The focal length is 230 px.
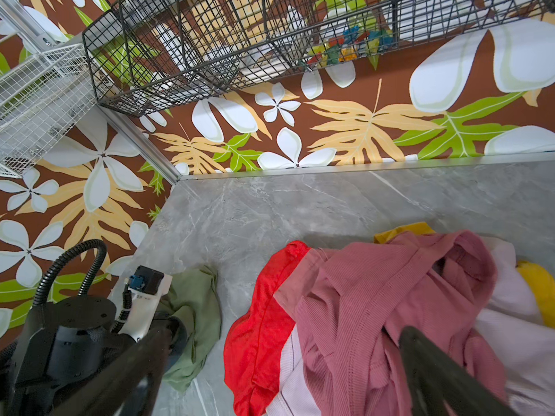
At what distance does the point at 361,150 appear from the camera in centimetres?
52.4

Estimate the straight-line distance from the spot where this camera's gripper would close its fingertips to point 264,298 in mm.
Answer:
287

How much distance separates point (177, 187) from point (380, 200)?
628 mm

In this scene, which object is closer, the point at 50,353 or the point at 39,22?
the point at 50,353

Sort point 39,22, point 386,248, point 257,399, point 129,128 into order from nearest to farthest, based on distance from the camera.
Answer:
point 386,248, point 257,399, point 39,22, point 129,128

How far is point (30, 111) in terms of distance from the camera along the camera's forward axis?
0.42 metres

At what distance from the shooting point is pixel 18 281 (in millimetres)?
523

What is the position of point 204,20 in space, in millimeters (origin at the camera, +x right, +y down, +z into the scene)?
(-126, -303, 403)

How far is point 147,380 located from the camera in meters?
0.09

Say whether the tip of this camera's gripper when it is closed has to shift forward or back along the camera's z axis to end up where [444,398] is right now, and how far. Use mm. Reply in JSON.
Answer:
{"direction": "back", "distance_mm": 28}

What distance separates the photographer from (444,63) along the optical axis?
1.140 ft

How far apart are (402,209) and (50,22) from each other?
2.656ft

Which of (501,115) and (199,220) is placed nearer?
(501,115)

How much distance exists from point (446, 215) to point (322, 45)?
0.32 meters

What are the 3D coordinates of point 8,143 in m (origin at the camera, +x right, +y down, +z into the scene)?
(-0.450, -0.101, 0.397)

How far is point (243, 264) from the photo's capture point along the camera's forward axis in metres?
0.50

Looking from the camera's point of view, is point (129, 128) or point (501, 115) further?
point (129, 128)

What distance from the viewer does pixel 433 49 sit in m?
0.34

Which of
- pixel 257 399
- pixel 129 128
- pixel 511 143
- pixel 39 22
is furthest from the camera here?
pixel 129 128

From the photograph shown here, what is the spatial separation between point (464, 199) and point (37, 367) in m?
0.59

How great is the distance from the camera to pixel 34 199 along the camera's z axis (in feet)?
1.78

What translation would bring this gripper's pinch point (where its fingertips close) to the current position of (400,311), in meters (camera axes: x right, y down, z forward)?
(0.122, 0.046, 0.137)

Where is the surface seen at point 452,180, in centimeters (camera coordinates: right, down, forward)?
(31.9, -4.7, 41.9)

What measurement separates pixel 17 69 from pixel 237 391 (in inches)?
28.38

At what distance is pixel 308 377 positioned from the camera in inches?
10.17

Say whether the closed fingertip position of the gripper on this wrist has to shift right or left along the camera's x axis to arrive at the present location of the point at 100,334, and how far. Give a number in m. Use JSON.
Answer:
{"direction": "left", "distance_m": 0.182}

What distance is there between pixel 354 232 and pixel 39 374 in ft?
1.45
